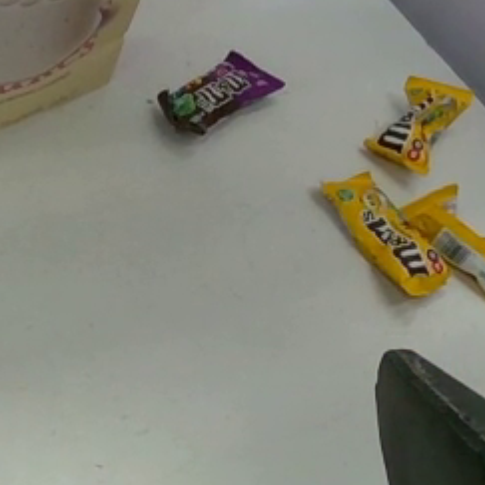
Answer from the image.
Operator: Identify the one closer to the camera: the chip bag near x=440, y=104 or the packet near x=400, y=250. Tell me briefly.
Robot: Should be the packet.
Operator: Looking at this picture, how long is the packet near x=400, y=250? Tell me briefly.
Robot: Best guess, 12.2 cm.
